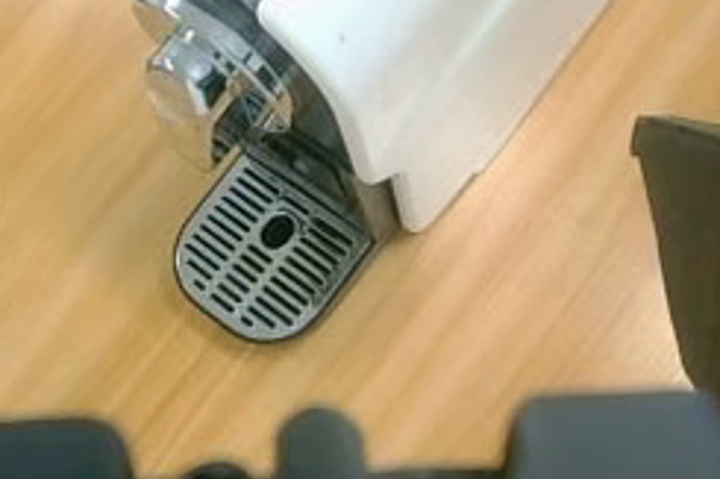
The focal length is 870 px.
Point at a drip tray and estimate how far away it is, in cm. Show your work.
Location: (271, 248)
Edge pixels: (199, 205), (331, 303)
Size in pixels = sqrt((331 - 199)**2 + (303 - 205)**2) = 164 px
Real size ~ 8.3 cm
Distance from the camera = focal length * real size / size in pixels = 870 * 8.3 / 164 = 44.0 cm
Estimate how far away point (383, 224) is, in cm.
40.0
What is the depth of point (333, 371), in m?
0.42
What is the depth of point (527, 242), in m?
0.42
